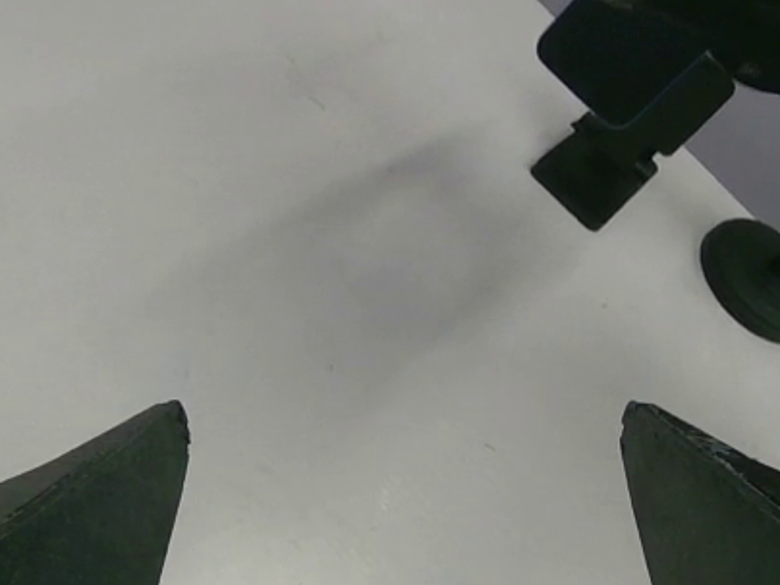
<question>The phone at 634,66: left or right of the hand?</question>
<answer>right</answer>
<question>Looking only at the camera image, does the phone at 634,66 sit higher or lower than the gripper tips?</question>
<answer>higher</answer>
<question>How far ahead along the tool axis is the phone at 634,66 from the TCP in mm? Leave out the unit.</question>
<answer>276</answer>
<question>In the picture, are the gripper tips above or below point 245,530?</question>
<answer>above</answer>
